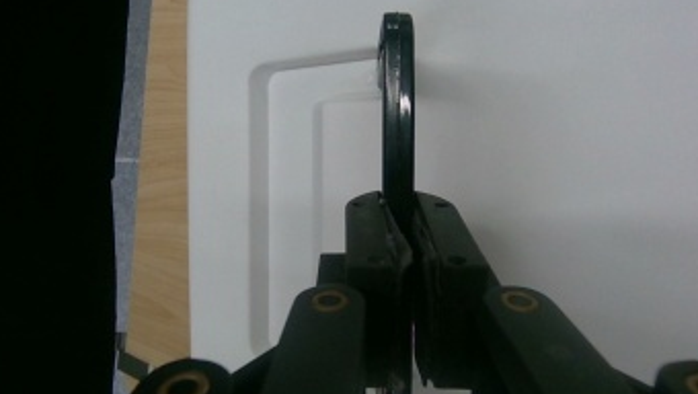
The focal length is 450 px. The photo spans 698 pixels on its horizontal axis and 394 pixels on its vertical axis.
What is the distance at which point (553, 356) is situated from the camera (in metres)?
0.061

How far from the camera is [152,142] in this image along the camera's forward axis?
0.417m

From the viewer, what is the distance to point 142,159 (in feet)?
1.391

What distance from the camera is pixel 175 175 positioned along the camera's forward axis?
40.3 cm

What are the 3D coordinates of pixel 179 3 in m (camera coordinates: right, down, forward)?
(-0.152, -0.174, 0.404)

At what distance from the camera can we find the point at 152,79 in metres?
0.419

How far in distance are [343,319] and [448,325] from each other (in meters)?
0.021

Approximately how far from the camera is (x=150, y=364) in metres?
0.417

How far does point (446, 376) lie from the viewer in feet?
0.263

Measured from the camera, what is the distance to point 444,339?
79 mm

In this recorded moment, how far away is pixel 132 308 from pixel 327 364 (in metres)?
0.431

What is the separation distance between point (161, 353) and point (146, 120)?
8.59 inches

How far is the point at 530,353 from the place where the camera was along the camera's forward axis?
61mm

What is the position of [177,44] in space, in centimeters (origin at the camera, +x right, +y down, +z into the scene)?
(-15.4, -13.8, 40.5)

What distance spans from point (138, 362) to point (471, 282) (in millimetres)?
437

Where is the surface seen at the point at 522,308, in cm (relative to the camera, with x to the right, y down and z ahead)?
(2.9, 1.9, 7.3)
